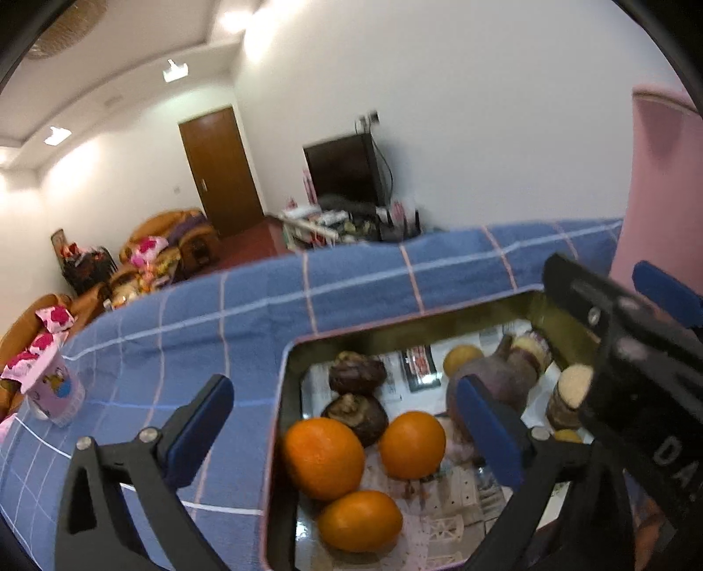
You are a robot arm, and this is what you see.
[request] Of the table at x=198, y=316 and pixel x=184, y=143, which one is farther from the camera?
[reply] pixel x=184, y=143
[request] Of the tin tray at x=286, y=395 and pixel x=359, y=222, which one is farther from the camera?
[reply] pixel x=359, y=222
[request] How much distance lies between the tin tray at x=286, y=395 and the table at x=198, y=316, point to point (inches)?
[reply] 6.0 in
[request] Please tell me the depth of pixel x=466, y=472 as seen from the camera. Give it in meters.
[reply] 0.119 m
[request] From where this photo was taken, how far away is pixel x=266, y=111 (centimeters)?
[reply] 244.7 cm
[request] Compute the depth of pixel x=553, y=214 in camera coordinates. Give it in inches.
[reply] 28.5 in
